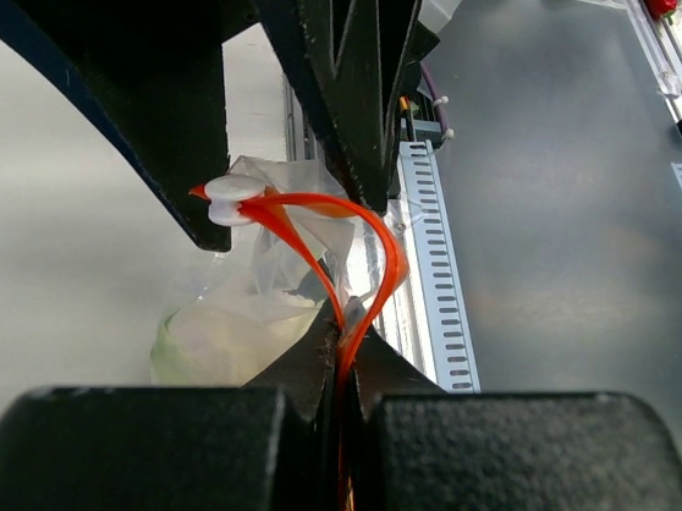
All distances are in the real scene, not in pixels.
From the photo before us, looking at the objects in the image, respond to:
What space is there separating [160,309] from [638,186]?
21.63 inches

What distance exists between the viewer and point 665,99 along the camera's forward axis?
2.138 ft

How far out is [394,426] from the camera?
35 millimetres

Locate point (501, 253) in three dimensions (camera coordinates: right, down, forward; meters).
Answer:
(0.160, -0.002, 0.473)

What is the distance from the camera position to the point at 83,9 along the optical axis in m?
0.109

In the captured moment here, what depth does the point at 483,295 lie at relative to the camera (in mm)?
448

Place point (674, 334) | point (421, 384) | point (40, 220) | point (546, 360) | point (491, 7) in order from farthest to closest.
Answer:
point (491, 7), point (674, 334), point (546, 360), point (40, 220), point (421, 384)

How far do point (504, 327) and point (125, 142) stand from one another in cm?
39.3

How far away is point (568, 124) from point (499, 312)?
0.933ft

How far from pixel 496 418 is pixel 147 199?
412 millimetres

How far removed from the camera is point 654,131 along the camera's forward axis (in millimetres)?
616

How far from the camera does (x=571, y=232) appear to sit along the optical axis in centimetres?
50.8

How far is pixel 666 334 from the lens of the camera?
487 mm

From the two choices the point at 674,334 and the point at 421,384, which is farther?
the point at 674,334

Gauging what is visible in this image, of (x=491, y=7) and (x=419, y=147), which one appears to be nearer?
(x=419, y=147)

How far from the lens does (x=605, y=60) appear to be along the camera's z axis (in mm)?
650

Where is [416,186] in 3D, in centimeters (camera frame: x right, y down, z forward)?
(7.5, -6.9, 47.8)
